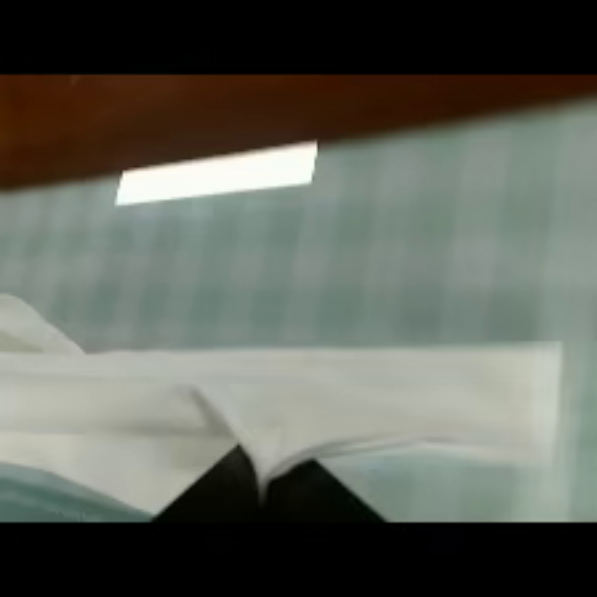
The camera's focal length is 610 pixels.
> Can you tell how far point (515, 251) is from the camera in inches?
About 19.1 inches
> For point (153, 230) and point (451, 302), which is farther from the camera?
Point (153, 230)
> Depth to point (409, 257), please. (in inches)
About 20.9 inches
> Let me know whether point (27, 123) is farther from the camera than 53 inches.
No
